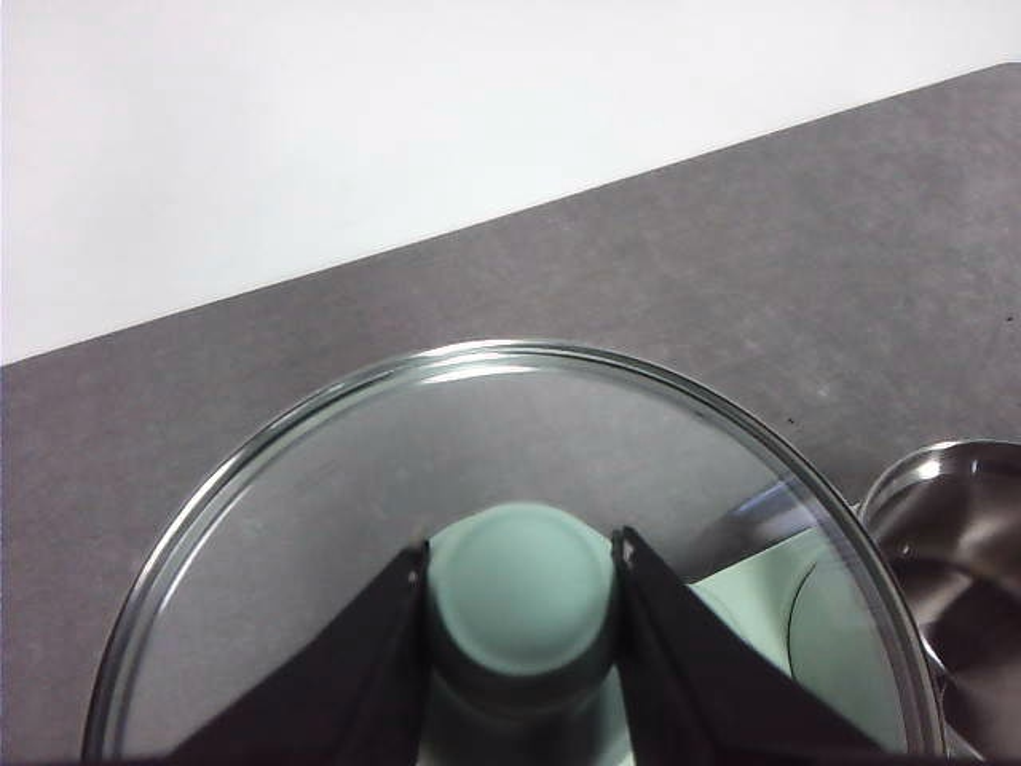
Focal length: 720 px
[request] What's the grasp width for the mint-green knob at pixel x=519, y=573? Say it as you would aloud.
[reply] twenty-six millimetres
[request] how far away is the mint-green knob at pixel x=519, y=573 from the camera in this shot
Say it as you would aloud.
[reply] one hundred nine millimetres
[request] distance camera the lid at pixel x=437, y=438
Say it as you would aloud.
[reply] one hundred seventy-seven millimetres
